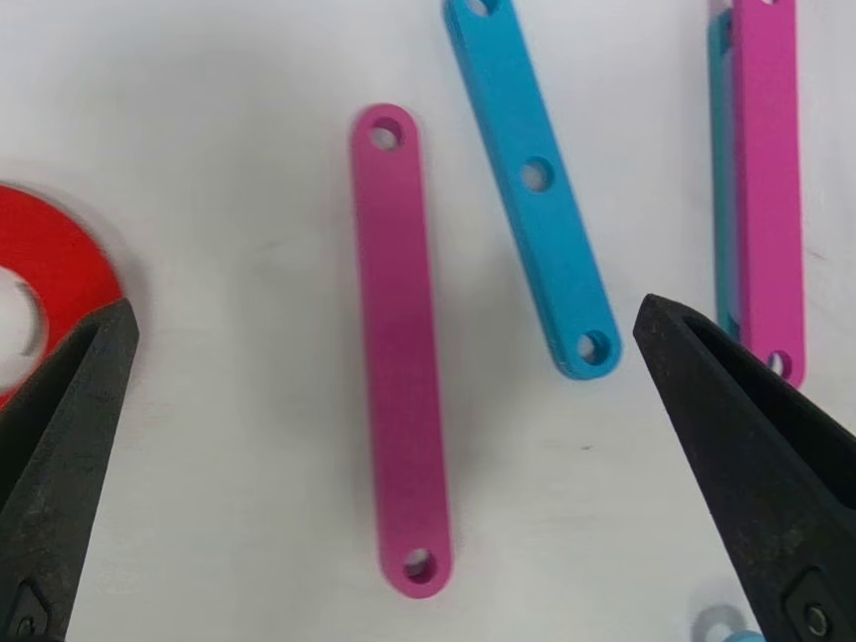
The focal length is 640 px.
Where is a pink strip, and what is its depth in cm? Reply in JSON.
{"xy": [399, 349], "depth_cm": 16.6}
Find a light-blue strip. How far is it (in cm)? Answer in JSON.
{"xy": [534, 179], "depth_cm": 18.1}
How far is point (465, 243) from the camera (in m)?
0.180
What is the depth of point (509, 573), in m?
0.178
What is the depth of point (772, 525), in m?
0.083
